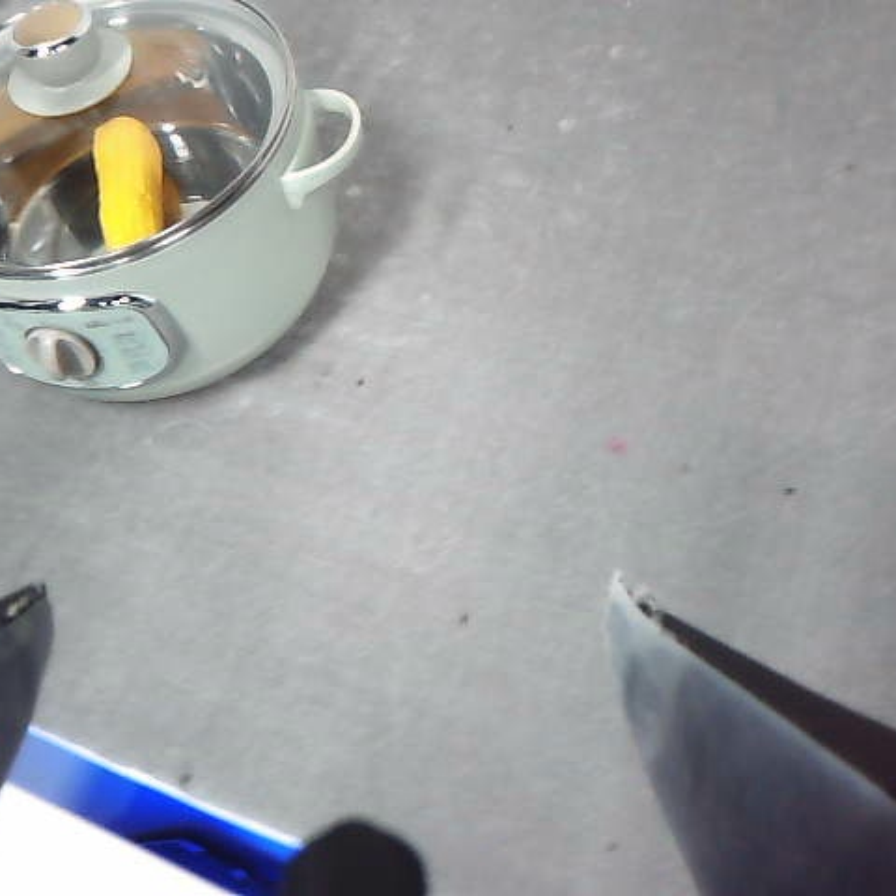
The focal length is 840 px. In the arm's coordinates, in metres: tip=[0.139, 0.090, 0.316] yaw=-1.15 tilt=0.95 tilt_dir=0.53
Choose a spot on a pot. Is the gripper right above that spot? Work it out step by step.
Pot: pixel (200, 280)
Going straight down, the gripper lands at: (433, 858)
Offset right in the image: about -0.107 m
Offset up in the image: about 0.272 m
Image right, in the arm's axes = (cos(yaw), sin(yaw)) = (cos(-1.15), sin(-1.15)) = (0.408, -0.913)
Image up, in the arm's axes = (-sin(yaw), cos(yaw)) = (0.913, 0.408)
Move = offset right * image right + offset up * image up = -0.107 * (0.408, -0.913) + 0.272 * (0.913, 0.408) = (0.205, 0.209) m
Target = tip + move = (0.139, 0.090) + (0.205, 0.209) = (0.344, 0.299) m
Distance to move = sqrt(0.205^2 + 0.209^2) = 0.293 m
Lined up (within 0.02 m)? 0.293 >= 0.02, so no
